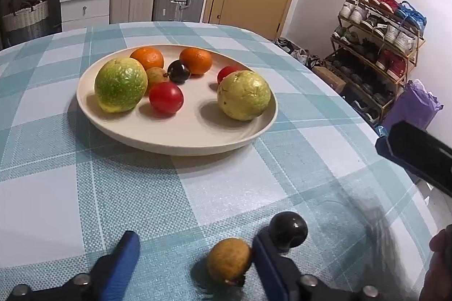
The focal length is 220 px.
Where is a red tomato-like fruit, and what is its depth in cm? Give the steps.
Pixel: (165, 96)
Endpoints: (155, 109), (178, 86)
Apparent size = sqrt((178 - 155)^2 + (109 - 86)^2) = 33 px
True size ≈ 3.0 cm
Distance = focal length * true size / apparent size = 220 * 3.0 / 33 = 20.0 cm
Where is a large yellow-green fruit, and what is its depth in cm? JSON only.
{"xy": [121, 80], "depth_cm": 17.0}
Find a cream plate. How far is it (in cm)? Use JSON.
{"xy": [198, 129], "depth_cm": 20.7}
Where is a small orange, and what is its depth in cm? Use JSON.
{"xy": [198, 60], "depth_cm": 24.8}
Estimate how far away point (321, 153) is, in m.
0.224
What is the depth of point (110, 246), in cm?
13.2
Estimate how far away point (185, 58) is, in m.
0.251
